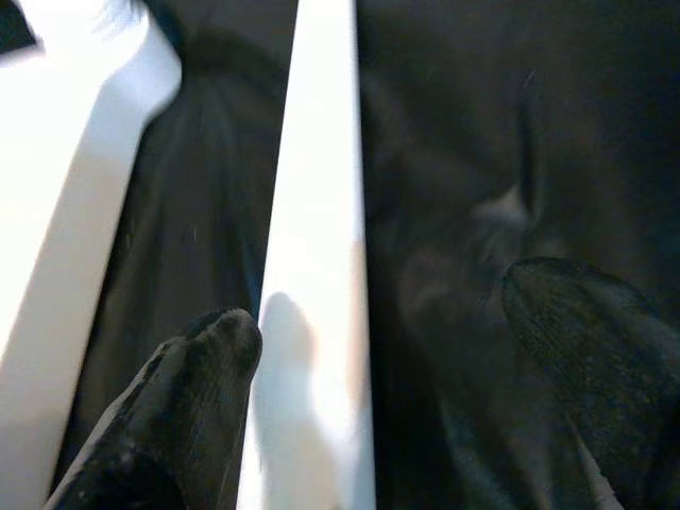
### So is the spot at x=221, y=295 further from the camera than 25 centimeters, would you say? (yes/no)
No

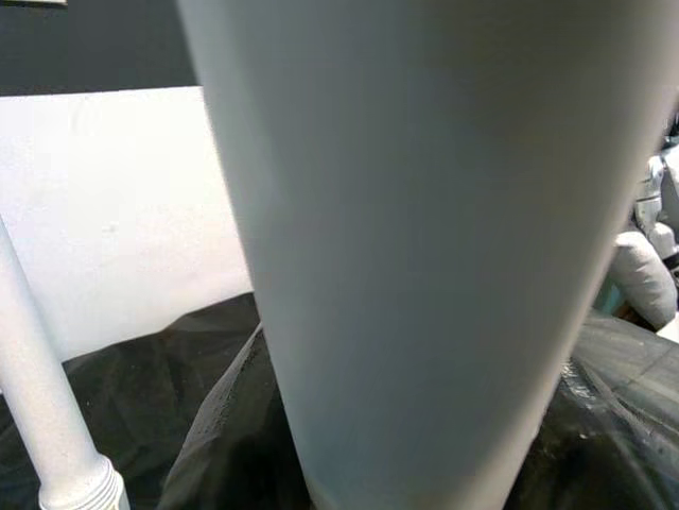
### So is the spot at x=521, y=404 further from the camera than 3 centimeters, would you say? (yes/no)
Yes

